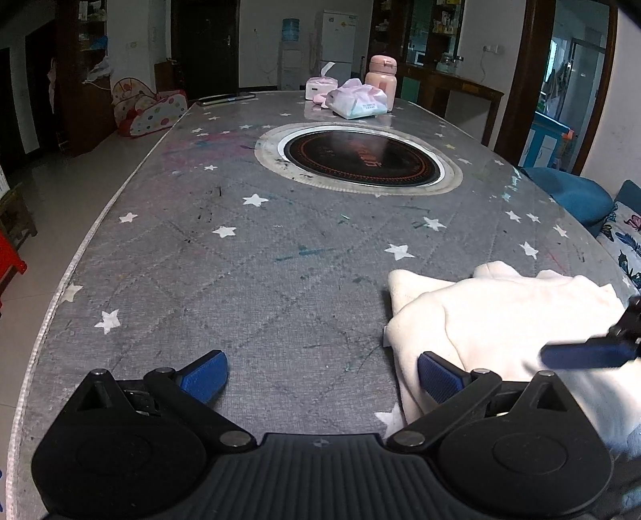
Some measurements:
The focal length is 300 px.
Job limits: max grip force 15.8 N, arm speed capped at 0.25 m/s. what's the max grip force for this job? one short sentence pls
The max grip force is 15.8 N.
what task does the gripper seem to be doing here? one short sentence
It seems to be handling or folding a cream-white cloth on the table.
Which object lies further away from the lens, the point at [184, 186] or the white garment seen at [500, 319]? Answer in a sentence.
Comparing the white garment seen at [500, 319] and the point at [184, 186], the more distant object is the point at [184, 186].
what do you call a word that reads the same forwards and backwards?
a palindrome
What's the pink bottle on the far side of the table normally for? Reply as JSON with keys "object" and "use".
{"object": "pink bottle", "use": "holding drinks"}
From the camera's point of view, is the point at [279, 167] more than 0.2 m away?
yes
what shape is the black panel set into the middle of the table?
round, looks oval at this angle
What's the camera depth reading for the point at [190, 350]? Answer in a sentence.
From the look of it, the point at [190, 350] is 0.168 m from the camera.
